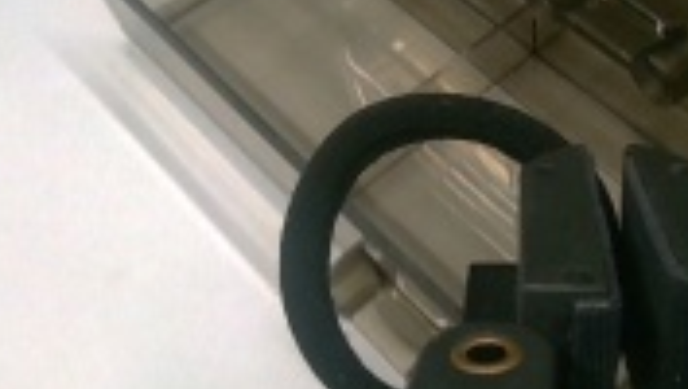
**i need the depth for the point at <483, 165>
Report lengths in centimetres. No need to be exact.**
18

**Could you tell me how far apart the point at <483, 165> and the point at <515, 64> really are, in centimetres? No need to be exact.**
3

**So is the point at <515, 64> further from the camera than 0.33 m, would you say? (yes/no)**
No.

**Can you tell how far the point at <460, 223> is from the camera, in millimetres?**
176

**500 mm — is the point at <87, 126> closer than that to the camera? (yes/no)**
Yes.

